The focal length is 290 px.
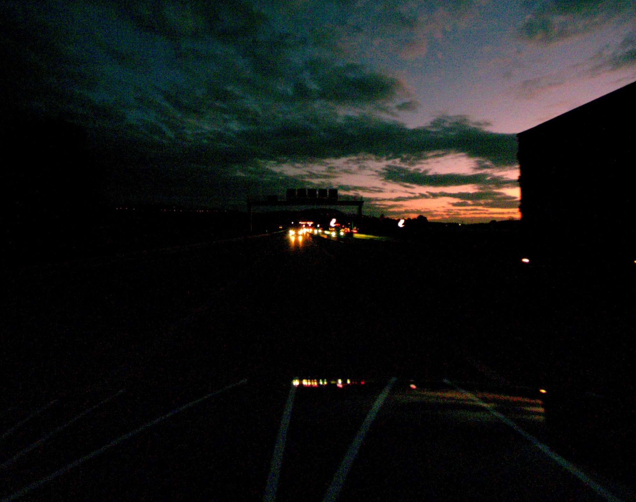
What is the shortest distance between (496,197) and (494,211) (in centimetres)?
40

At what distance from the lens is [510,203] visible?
8.32m

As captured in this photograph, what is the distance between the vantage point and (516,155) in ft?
26.0

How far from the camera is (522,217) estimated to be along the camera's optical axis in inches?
314

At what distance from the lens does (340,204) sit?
52.9m

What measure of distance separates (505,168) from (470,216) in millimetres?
2099

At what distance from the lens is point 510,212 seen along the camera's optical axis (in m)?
8.32

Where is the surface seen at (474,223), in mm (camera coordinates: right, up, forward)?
(5169, 933, 9956)

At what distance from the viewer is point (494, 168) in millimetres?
8887

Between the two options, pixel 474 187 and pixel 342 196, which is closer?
pixel 474 187

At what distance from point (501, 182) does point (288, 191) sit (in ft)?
150

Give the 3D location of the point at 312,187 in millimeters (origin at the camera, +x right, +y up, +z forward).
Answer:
(-987, 11633, 52808)

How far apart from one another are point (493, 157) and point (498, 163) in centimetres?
35

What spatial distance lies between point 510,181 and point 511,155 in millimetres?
686

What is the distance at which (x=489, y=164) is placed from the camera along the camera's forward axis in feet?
29.5

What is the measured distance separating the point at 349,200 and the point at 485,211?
1715 inches

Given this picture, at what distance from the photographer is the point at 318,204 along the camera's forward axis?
52649 millimetres

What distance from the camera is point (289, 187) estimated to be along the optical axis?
50276 millimetres

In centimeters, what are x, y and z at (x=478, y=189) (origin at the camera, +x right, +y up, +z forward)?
(515, 199, 962)
